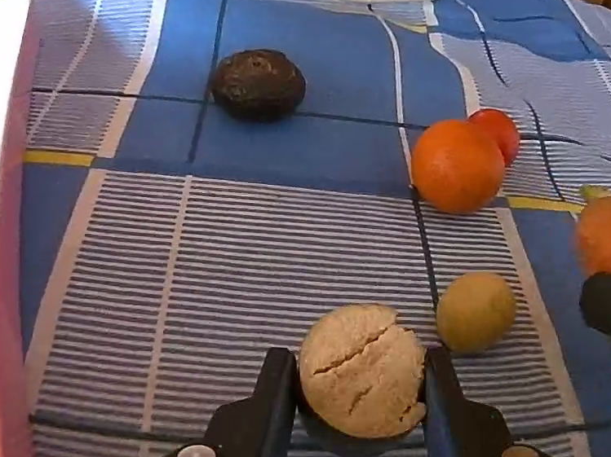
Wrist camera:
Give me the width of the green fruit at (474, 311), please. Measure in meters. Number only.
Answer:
0.026
